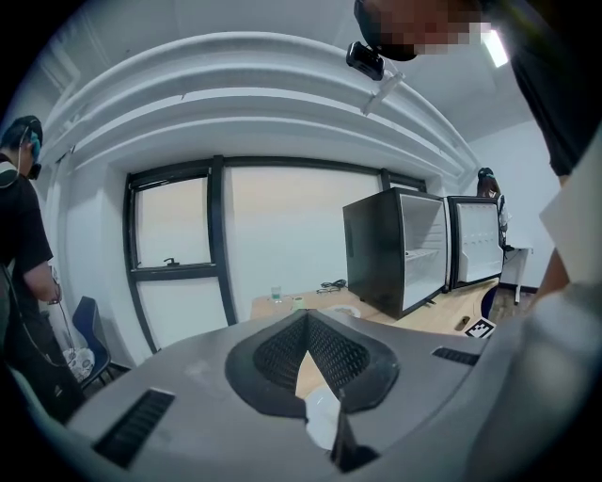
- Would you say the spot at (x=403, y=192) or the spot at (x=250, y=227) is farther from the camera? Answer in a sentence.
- That's the spot at (x=250, y=227).
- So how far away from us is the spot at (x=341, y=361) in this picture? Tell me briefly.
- 6.8cm or so.
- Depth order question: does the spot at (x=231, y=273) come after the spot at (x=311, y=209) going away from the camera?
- No
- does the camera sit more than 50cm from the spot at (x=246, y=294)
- Yes
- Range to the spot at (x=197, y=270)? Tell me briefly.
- Roughly 91.2cm from the viewpoint.
